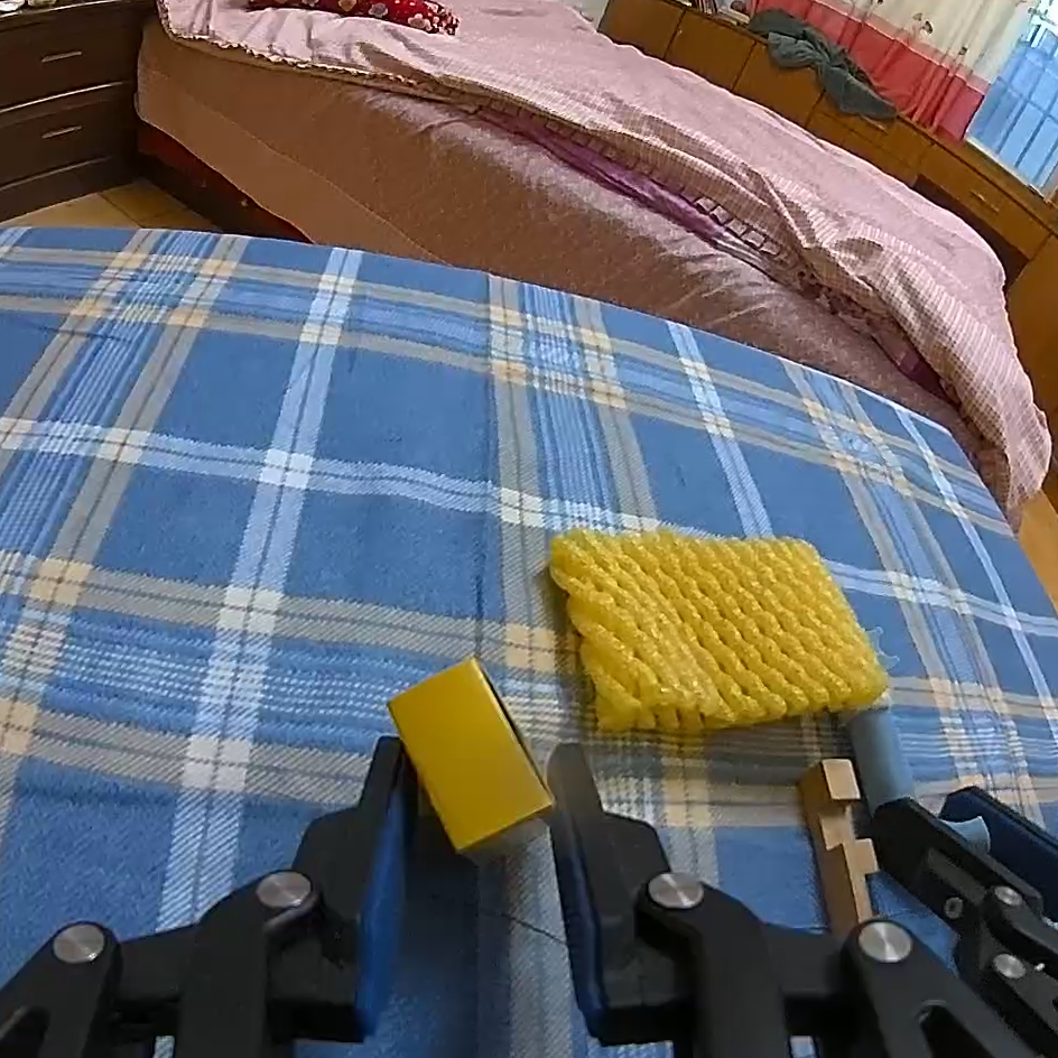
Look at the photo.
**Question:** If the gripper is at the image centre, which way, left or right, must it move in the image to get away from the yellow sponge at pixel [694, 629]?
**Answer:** Left

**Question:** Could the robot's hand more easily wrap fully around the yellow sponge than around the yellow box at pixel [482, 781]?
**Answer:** No

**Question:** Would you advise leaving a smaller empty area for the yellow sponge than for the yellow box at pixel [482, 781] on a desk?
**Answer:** No

